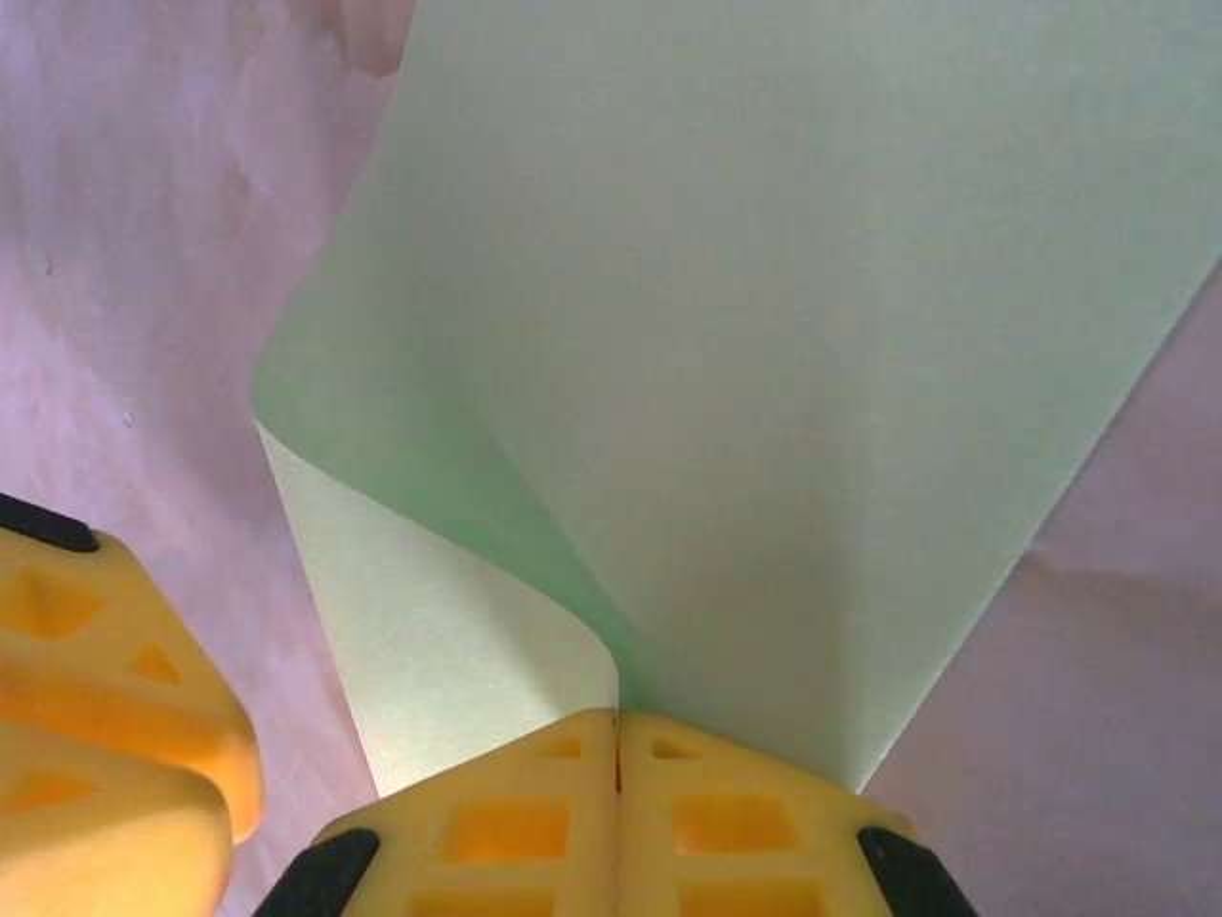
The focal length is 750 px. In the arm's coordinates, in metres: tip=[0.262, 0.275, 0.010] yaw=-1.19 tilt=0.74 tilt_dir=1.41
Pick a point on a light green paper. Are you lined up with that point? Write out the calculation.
Light green paper: pixel (736, 316)
Where the gripper would land if lowered vertically: (623, 746)
Offset right in the image ≈ 0.015 m
Offset up in the image ≈ 0.052 m
Image right, in the arm's axes = (cos(yaw), sin(yaw)) = (cos(-1.19), sin(-1.19)) = (0.372, -0.928)
Image up, in the arm's axes = (-sin(yaw), cos(yaw)) = (0.928, 0.372)
Move = offset right × image right + offset up × image up = 0.015 × (0.372, -0.928) + 0.052 × (0.928, 0.372) = (0.054, 0.005) m
Goal = tip + move = (0.262, 0.275) + (0.054, 0.005) = (0.316, 0.280) m
Length of the move = √(0.054² + 0.005²) = 0.054 m
Lined up (within 0.02 m)? 0.054 ≥ 0.02, so no
